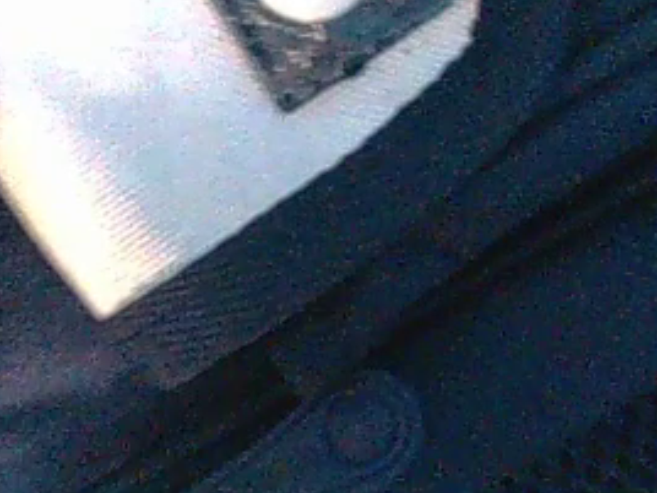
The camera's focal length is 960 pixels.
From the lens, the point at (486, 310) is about 12 cm away.
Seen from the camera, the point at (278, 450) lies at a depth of 11 cm.
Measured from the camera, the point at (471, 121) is 11 cm away.
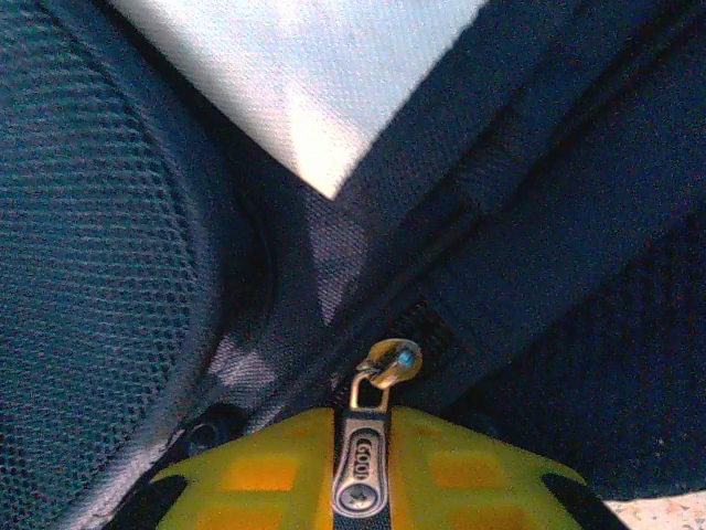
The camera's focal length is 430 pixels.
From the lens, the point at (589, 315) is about 8 cm away.
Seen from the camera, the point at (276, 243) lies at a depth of 8 cm.
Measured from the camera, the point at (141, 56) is 7 cm away.
